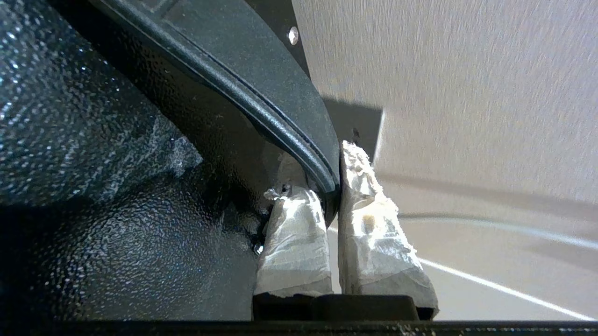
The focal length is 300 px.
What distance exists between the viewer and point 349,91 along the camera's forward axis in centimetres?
25.1

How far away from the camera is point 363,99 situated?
0.829 ft

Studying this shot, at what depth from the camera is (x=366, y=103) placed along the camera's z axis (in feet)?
0.840

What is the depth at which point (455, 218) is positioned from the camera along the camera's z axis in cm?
37.8

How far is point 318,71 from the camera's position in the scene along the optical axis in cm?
24.5
